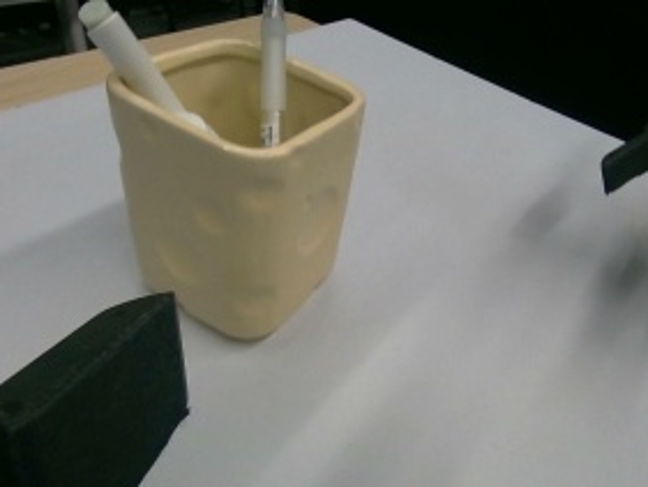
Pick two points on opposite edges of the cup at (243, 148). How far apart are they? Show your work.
Actual size ≈ 13.6 cm
Opposite edges: (225, 40), (274, 329)
Size in the image = √((274 − 225)² + (329 − 40)²) = 293 px
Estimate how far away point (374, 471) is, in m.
0.22
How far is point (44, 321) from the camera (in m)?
0.23
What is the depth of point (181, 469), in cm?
20.1
